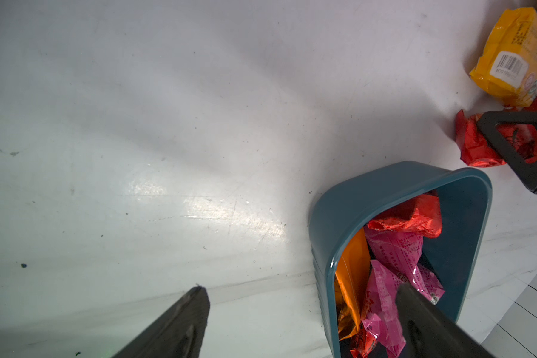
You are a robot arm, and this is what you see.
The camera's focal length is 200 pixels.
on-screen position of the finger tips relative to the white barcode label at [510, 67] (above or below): Below
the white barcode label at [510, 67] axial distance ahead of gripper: 13 cm
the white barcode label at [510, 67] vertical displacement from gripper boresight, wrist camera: Up: 9 cm
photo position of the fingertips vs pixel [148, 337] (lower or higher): Higher
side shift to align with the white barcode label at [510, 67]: Right: 19 cm
